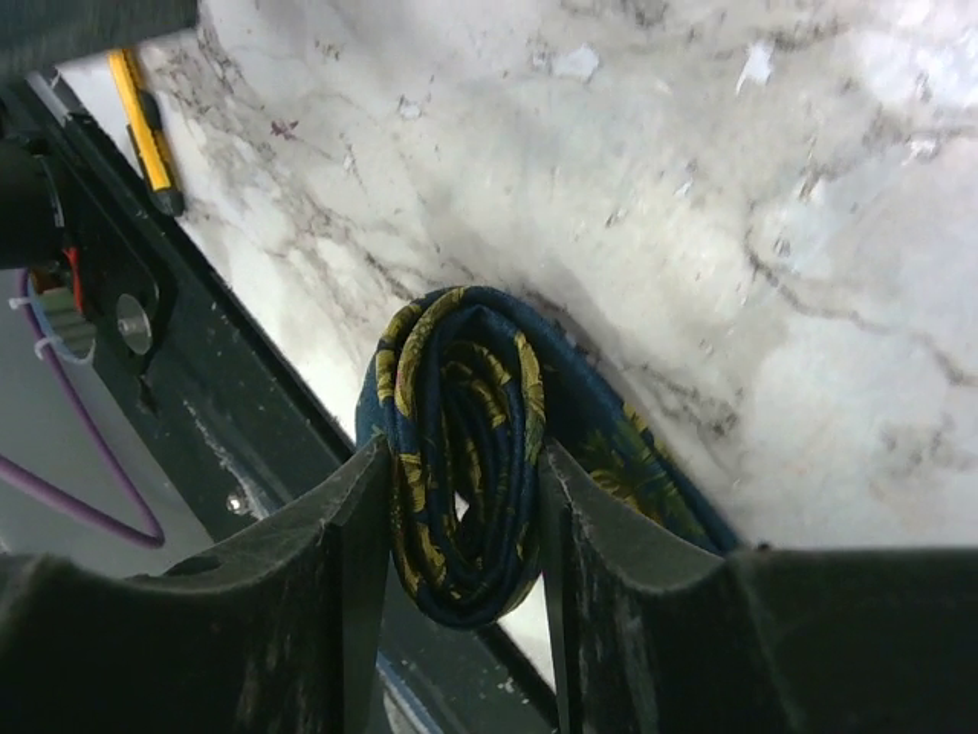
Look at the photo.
How far should you strafe to line up with the yellow pencil?
A. left by 14 cm
B. right by 14 cm
Answer: A
How far away from the viewer does the yellow pencil sit?
A. 15 cm
B. 6 cm
C. 24 cm
D. 10 cm
Answer: C
